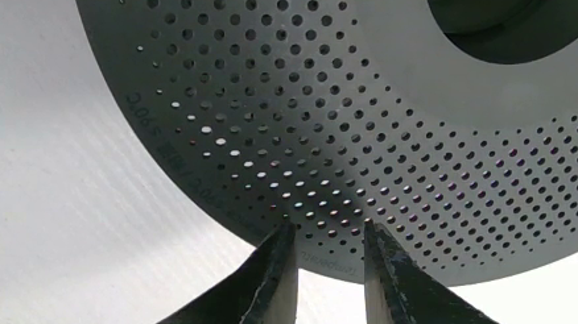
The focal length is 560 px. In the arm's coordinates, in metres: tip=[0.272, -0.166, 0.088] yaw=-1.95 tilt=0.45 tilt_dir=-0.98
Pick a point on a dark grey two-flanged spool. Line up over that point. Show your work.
Dark grey two-flanged spool: pixel (314, 113)
Going straight down, the gripper lands at: (326, 223)
Gap right in the picture ~ -0.003 m
Gap up in the picture ~ 0.034 m
Picture right, in the arm's axes = (cos(yaw), sin(yaw)) = (cos(-1.95), sin(-1.95)) = (-0.370, -0.929)
Picture up, in the arm's axes = (-sin(yaw), cos(yaw)) = (0.929, -0.370)
Move = gap right * picture right + gap up * picture up = -0.003 * (-0.370, -0.929) + 0.034 * (0.929, -0.370) = (0.033, -0.010) m
Goal = tip + move = (0.272, -0.166) + (0.033, -0.010) = (0.305, -0.176) m
Distance to move = sqrt(0.033**2 + (-0.010)**2) = 0.034 m
Lined up to begin with (within 0.02 m)? 0.034 >= 0.02, so no
